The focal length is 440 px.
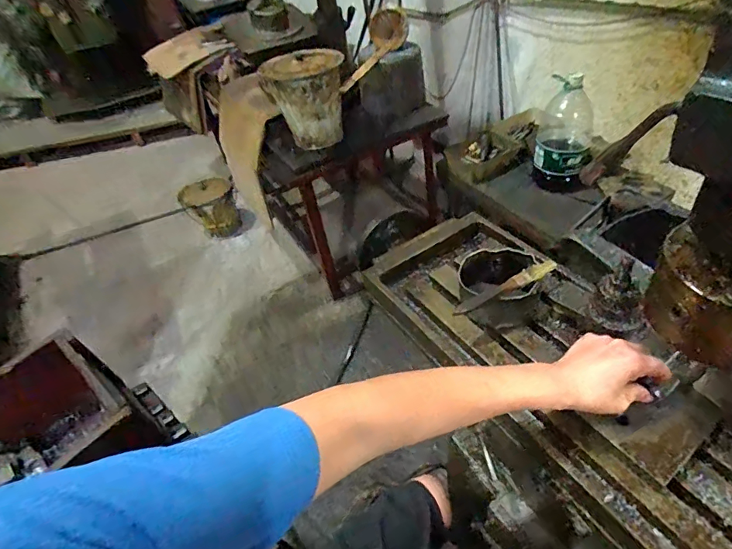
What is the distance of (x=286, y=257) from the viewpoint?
2.044 meters

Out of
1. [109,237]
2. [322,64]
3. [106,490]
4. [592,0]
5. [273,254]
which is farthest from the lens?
[109,237]

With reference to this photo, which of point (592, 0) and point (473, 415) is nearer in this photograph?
point (473, 415)

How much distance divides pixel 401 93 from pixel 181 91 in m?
1.302

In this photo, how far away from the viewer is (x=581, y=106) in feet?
4.748

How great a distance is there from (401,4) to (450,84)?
20.72 inches

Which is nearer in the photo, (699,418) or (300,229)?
(699,418)

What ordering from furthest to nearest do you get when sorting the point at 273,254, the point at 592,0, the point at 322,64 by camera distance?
the point at 273,254 → the point at 592,0 → the point at 322,64

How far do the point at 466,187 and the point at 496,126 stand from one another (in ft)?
1.095

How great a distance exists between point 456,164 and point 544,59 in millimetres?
628

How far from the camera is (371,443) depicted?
1.167ft

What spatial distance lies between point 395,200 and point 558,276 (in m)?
1.759

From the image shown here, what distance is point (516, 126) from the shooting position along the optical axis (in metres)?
1.802

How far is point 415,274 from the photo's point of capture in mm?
732

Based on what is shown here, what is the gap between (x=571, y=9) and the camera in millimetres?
1658

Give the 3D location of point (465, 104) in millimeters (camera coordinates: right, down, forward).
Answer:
(495, -840, 2134)

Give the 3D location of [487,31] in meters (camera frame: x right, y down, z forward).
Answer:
(0.550, -1.096, 1.940)

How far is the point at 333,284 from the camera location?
6.574 feet

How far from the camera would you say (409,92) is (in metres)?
1.656

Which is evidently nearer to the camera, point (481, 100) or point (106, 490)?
point (106, 490)

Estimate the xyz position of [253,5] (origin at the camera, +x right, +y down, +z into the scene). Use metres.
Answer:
(-0.370, -0.894, 1.510)

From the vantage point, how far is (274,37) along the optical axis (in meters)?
1.587

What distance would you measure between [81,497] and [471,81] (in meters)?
2.197
